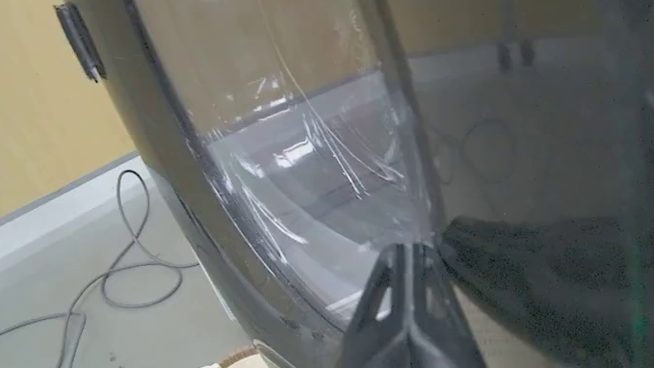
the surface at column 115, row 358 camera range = 77.1 cm
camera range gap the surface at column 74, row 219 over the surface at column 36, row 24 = 15.7 cm
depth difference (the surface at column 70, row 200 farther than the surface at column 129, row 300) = 24.2 cm
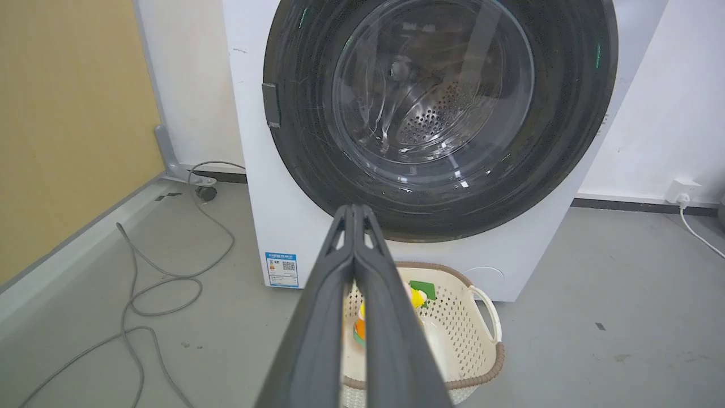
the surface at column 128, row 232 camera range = 88.0 cm
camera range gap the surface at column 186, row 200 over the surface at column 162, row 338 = 45.7 cm
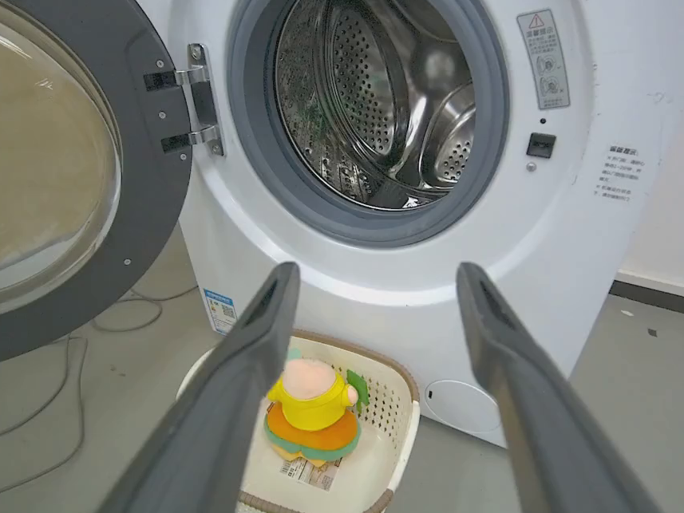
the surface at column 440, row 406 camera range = 59.2 cm
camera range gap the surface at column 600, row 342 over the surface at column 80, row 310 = 27.3 cm
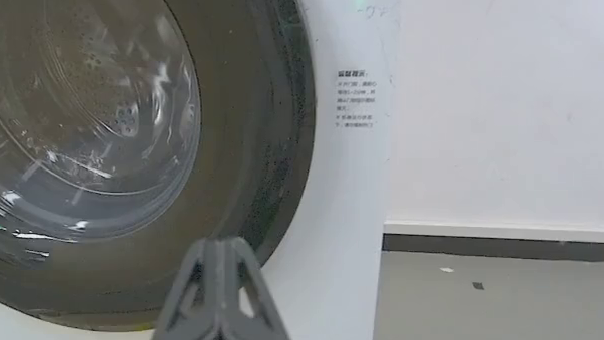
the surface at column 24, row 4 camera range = 44.1 cm
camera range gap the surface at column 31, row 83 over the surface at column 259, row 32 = 12.2 cm
